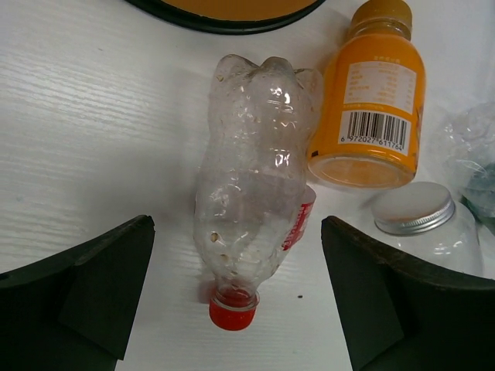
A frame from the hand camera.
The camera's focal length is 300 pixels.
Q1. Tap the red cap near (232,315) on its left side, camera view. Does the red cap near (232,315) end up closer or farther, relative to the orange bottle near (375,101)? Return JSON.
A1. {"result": "closer"}

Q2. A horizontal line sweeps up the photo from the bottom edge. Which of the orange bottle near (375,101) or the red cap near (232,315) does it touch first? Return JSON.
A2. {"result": "the red cap"}

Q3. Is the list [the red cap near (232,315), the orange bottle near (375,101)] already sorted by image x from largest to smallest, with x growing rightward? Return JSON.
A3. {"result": "no"}

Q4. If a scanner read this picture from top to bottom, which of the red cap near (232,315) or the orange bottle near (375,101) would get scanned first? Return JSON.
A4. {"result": "the orange bottle"}

